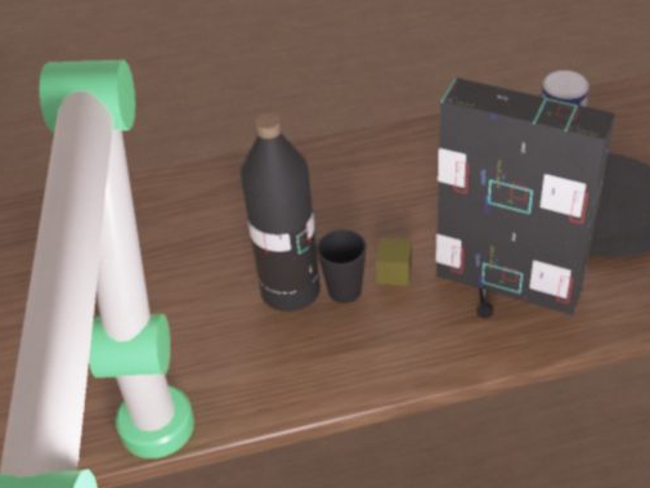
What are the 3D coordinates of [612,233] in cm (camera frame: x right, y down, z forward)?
(43.8, -1.6, 145.1)

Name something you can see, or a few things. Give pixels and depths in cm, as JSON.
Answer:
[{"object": "cup", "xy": [343, 276], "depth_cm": 134.2}, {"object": "bottle", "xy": [281, 218], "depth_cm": 125.9}, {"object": "box", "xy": [519, 192], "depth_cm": 123.5}, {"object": "block", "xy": [394, 262], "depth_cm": 138.1}]

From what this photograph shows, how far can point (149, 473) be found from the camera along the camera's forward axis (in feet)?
4.071

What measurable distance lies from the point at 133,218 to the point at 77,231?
0.203m

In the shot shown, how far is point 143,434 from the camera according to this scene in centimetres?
122.0

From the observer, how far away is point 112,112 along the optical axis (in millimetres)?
990

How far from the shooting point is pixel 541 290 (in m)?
1.342

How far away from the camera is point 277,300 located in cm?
137.8

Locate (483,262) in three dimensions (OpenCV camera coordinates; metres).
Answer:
(0.223, 0.026, 1.354)

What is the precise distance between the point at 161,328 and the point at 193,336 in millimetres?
236

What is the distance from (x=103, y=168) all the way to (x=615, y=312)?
2.507 ft

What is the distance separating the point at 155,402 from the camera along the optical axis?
118.9 centimetres

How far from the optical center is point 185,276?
1.453 m

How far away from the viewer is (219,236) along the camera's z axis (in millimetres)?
1508

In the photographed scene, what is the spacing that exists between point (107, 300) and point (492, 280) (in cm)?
55.5
